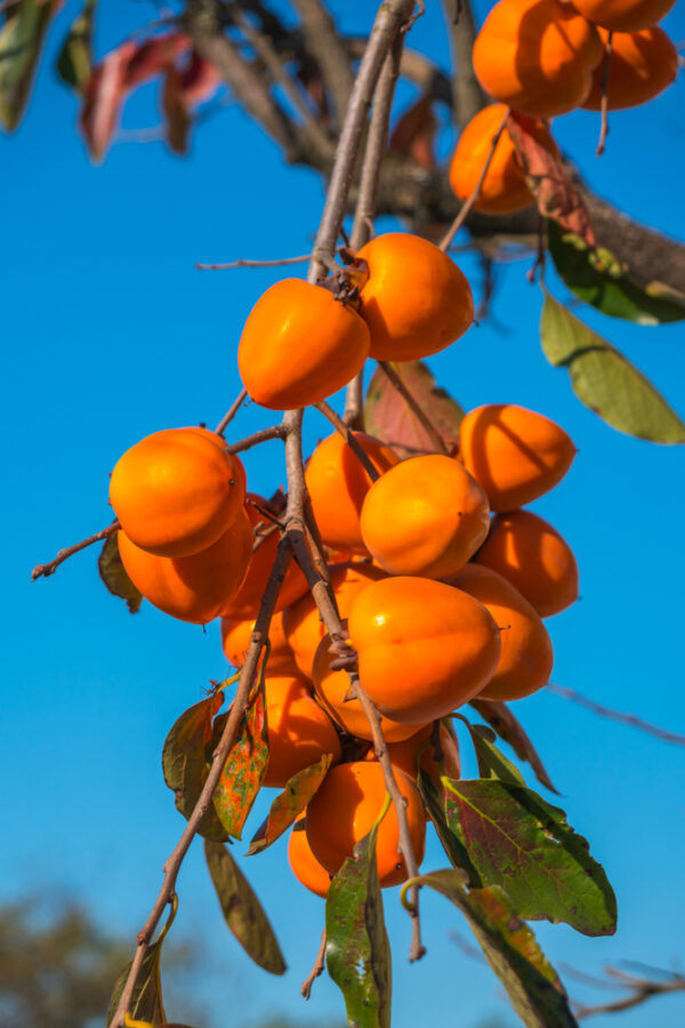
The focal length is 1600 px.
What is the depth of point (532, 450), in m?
0.77
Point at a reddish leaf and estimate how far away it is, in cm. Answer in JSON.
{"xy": [243, 769], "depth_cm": 66.8}
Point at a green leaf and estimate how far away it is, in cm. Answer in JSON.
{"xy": [530, 854], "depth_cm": 67.0}
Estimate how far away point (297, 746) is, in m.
0.70
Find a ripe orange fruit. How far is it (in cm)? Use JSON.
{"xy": [421, 647], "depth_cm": 63.1}
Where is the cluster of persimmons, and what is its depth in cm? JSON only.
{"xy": [379, 544], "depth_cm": 68.2}
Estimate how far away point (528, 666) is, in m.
0.70
